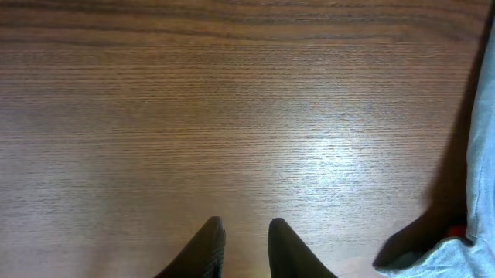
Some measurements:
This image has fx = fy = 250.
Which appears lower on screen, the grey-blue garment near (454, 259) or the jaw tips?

the grey-blue garment near (454, 259)

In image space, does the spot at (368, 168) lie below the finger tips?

no

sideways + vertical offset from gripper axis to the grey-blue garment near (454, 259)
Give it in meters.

right: 0.20, down: 0.13

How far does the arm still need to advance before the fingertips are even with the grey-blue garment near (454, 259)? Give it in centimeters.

10

